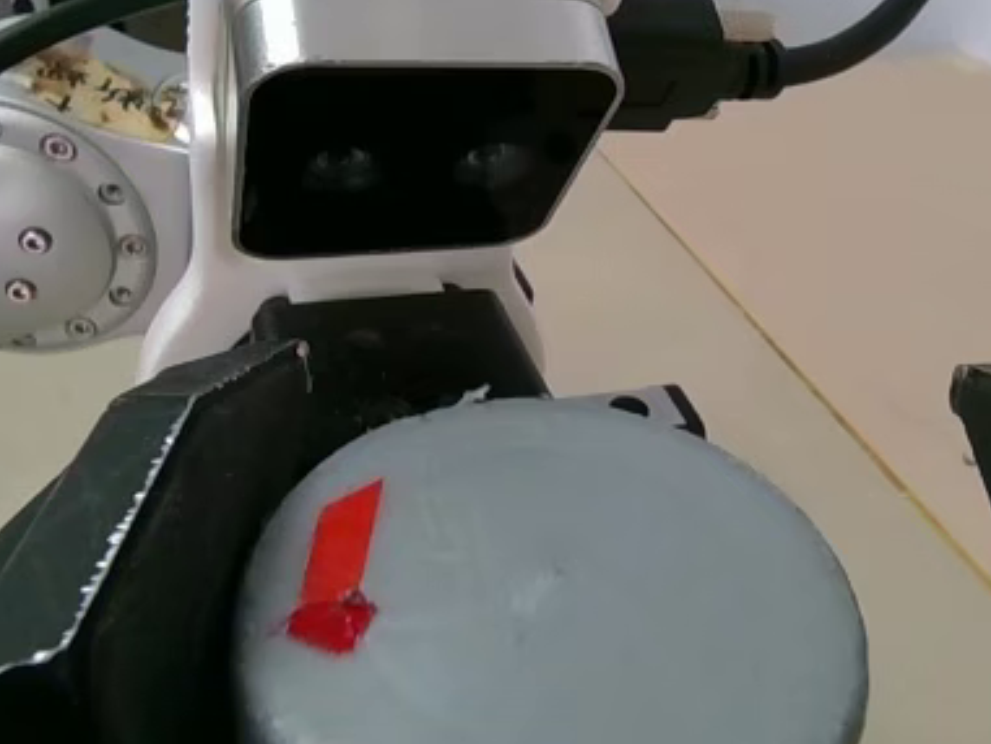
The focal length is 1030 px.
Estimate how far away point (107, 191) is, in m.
0.199
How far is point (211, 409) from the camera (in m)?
0.073
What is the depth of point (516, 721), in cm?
6.6
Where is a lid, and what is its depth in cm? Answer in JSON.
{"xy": [542, 641], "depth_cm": 7.2}
